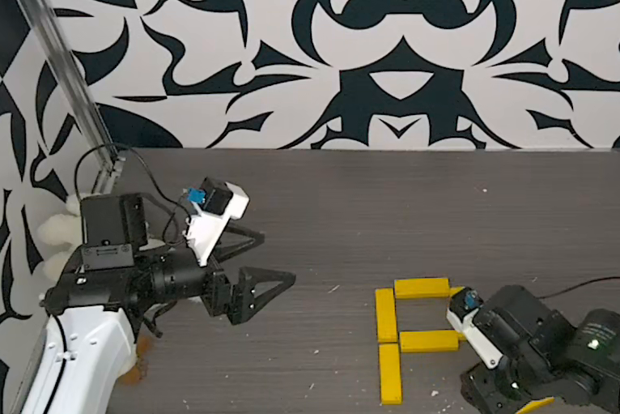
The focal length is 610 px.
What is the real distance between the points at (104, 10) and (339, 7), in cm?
39.6
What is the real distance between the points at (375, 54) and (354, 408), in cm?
60.7
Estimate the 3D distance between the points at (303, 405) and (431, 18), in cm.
66.8
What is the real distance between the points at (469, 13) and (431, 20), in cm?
6.5
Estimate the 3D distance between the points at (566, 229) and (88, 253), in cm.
84.8
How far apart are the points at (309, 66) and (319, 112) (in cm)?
9.8
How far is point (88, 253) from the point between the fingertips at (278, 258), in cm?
22.0
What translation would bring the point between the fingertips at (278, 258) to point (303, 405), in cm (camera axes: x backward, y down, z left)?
-14.7, 22.8, -1.4
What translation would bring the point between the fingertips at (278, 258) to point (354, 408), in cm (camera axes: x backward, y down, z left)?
-14.6, 23.3, -9.0
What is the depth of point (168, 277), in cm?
66.8
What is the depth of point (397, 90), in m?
1.162
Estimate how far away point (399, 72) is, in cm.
111.7
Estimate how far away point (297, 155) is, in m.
1.244
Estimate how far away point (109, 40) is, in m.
1.066
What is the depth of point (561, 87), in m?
1.164
